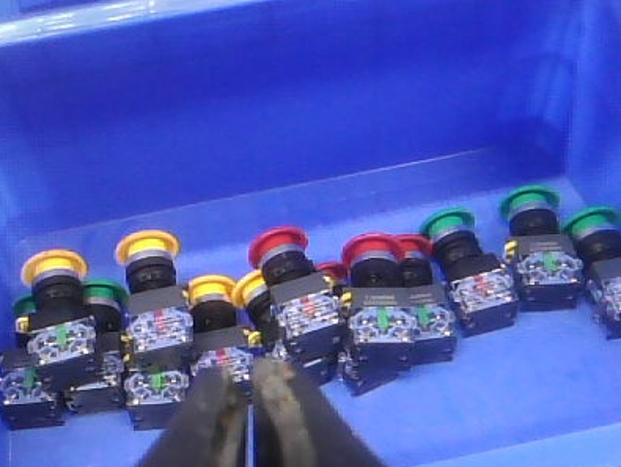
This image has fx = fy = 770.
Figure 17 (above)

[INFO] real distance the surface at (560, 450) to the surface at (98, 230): 37.9 cm
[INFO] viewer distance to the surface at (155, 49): 46.1 cm
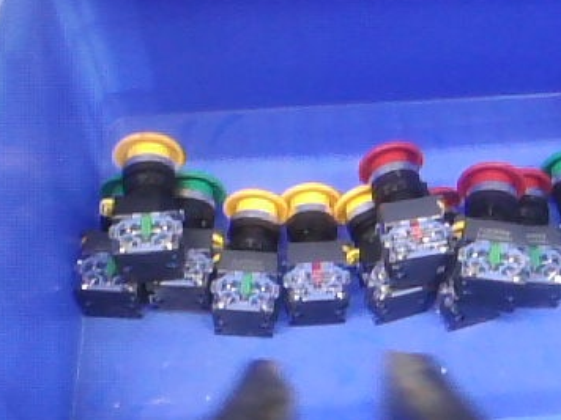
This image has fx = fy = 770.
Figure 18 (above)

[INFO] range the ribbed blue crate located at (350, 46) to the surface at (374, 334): 18.7 cm
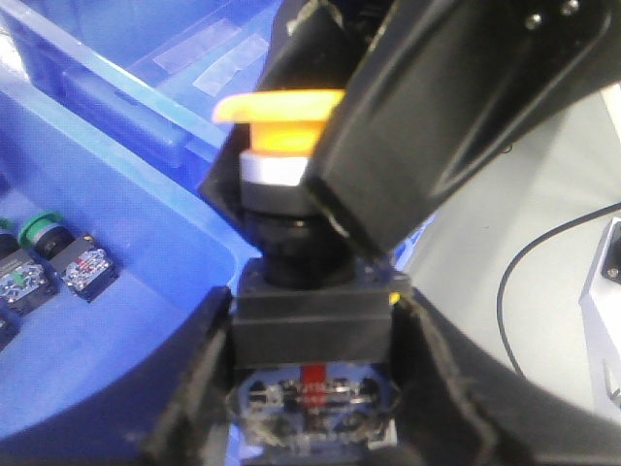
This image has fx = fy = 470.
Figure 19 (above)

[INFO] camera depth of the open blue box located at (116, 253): 40.1 cm
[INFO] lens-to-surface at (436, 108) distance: 8.7 cm
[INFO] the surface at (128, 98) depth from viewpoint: 33.2 cm
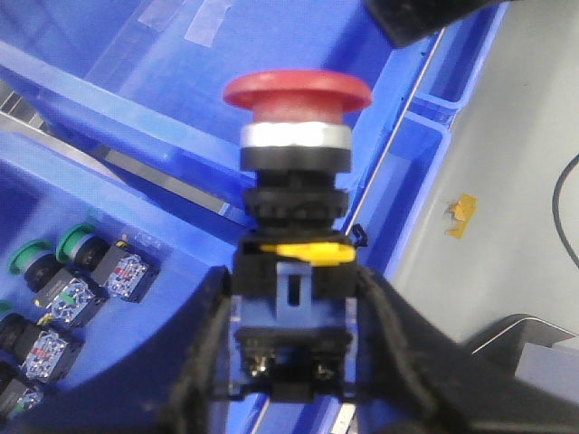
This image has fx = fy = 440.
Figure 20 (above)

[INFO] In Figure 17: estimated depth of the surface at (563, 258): 48.0 cm
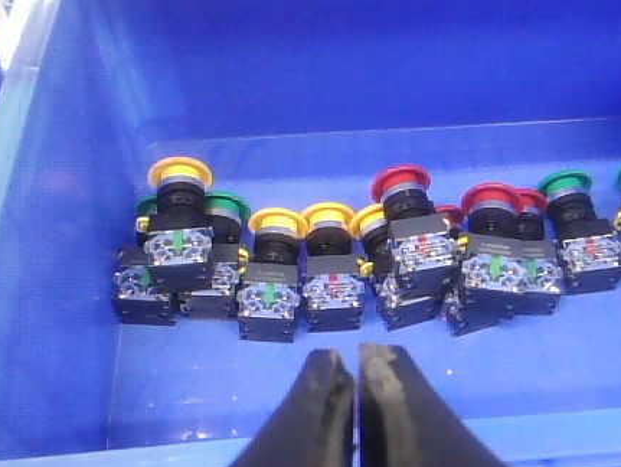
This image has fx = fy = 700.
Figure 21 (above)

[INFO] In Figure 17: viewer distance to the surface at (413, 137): 56.8 cm
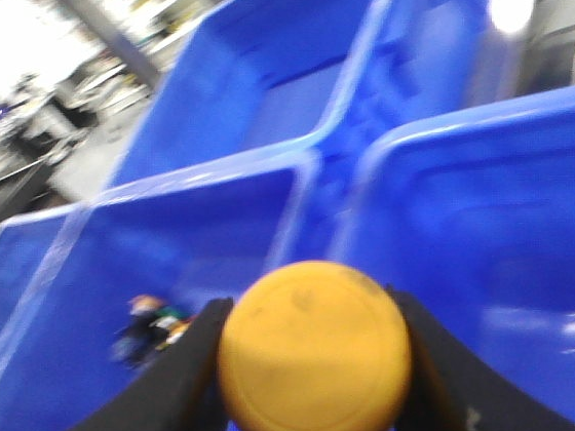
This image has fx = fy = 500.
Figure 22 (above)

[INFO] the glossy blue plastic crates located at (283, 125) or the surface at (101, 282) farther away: The glossy blue plastic crates located at (283, 125)
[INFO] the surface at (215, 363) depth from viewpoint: 9.6 cm
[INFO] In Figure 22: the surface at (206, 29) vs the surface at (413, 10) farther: The surface at (206, 29)
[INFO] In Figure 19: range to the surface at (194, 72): 57.6 cm
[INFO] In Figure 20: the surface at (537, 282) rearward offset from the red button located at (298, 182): 100.4 cm
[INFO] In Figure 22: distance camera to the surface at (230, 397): 9.4 cm
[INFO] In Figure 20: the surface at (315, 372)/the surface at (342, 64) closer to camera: The surface at (315, 372)
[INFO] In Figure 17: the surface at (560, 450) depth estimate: 26.1 cm
